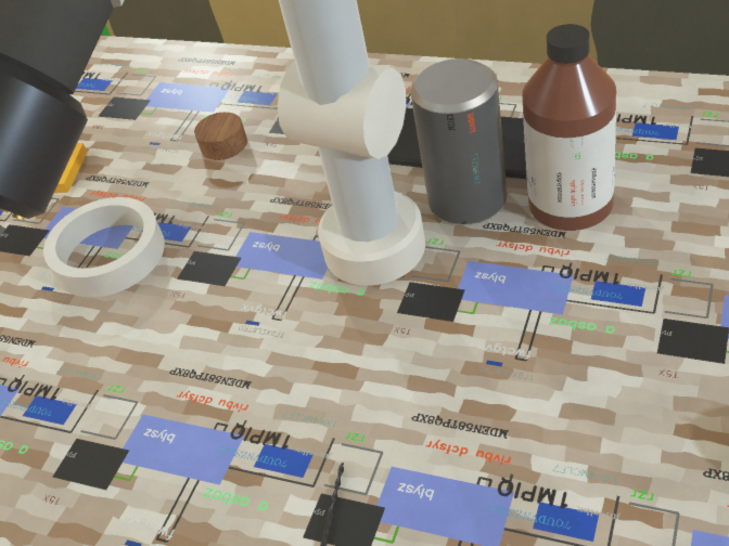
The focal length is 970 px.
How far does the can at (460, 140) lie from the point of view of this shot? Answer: 722 mm
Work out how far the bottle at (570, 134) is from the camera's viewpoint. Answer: 697 mm
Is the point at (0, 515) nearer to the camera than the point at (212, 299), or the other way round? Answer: the point at (0, 515)
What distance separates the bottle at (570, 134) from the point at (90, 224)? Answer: 424 mm
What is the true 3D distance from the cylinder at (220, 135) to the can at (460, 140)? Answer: 267 mm
